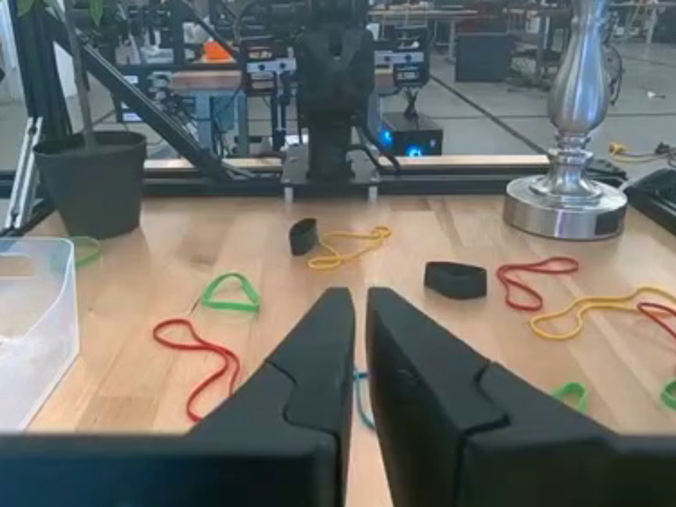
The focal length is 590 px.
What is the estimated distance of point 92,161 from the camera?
0.588 meters

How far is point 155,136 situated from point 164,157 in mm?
33

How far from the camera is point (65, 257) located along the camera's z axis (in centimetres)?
41.7

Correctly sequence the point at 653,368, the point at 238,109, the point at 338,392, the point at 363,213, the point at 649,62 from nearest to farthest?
the point at 338,392 → the point at 653,368 → the point at 363,213 → the point at 238,109 → the point at 649,62

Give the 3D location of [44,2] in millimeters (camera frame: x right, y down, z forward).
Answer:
(-303, -258, 575)

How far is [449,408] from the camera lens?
69 mm

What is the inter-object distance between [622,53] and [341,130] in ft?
15.535

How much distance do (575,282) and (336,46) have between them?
1.031ft

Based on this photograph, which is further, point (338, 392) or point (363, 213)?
point (363, 213)

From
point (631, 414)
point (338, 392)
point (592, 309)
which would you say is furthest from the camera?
point (592, 309)

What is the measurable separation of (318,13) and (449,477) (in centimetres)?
55.3

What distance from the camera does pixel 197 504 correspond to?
3.5cm

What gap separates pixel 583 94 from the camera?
62.4 cm

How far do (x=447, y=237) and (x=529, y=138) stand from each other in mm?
2694

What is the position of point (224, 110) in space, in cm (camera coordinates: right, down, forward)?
(-36.7, -45.9, 185.6)

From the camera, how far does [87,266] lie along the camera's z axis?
22.13 inches

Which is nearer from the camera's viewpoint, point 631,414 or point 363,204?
point 631,414

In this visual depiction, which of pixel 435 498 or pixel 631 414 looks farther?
pixel 631 414

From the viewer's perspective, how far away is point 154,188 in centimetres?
75.6

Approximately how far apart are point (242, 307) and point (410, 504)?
0.416 m

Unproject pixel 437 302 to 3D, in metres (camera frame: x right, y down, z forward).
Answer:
(0.084, 0.041, 0.510)

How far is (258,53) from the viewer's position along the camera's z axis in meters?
0.565

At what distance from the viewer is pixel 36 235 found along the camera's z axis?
24.99 inches
